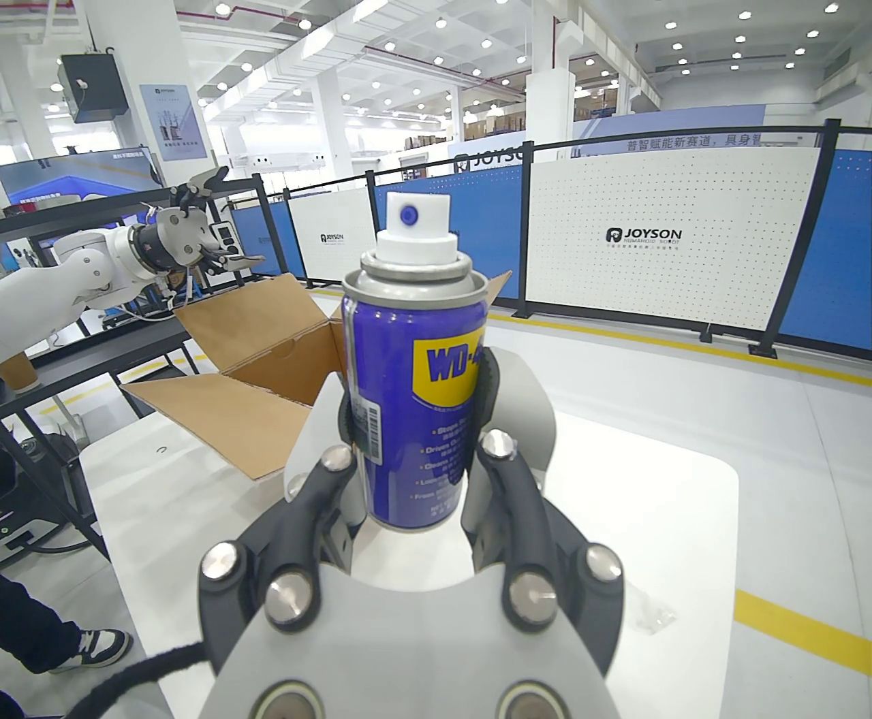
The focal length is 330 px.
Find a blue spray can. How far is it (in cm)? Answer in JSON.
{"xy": [413, 303], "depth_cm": 8.1}
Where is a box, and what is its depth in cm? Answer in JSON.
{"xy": [274, 348], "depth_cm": 55.1}
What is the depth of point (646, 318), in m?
2.01
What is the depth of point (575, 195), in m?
1.93
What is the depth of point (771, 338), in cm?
165.6
